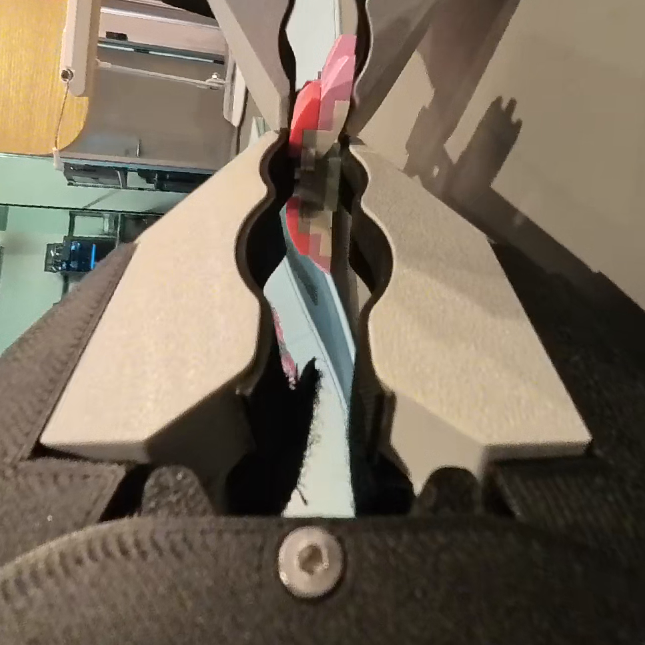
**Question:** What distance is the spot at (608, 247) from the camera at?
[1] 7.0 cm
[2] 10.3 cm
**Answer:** 2

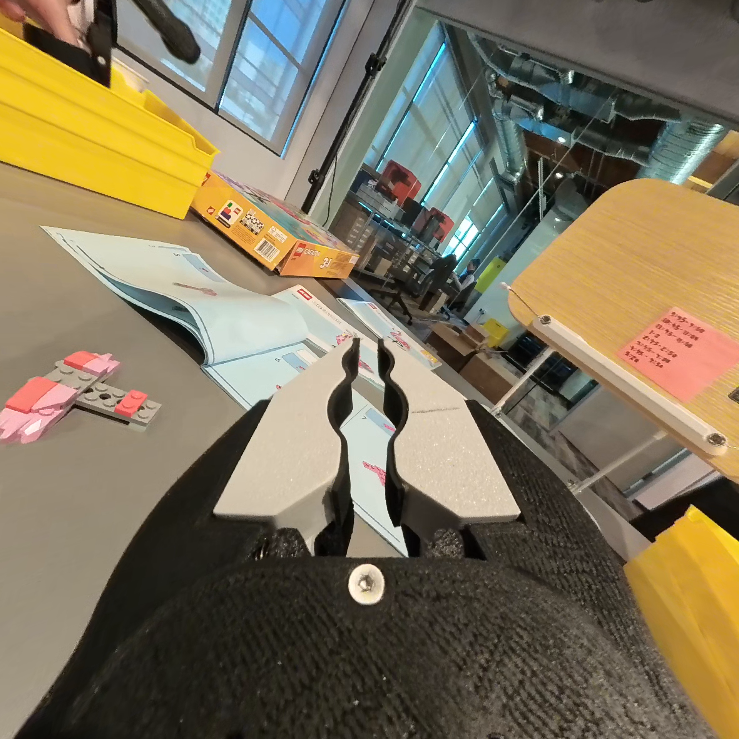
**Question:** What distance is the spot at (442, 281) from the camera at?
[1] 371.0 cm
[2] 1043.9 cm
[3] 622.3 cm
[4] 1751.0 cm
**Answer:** 1

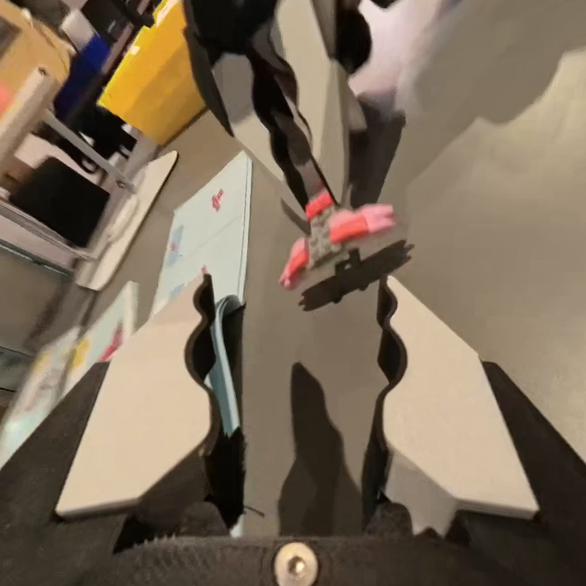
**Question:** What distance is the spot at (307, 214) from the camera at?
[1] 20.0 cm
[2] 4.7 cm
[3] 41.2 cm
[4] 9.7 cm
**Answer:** 1

